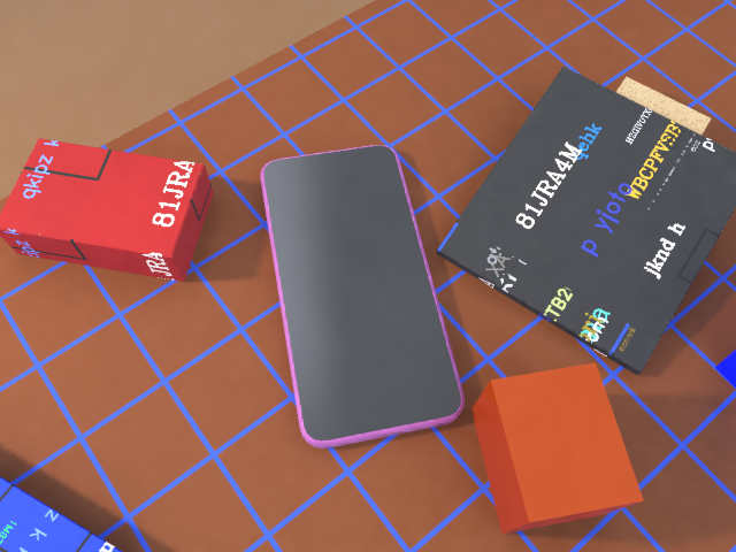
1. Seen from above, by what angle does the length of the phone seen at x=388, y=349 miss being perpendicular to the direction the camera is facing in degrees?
78°.
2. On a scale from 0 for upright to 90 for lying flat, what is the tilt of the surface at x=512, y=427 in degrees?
90°.
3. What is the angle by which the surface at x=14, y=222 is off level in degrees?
0°.
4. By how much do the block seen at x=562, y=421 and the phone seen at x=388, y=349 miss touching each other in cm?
0.4 cm.
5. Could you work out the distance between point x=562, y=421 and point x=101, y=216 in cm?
23.0 cm.
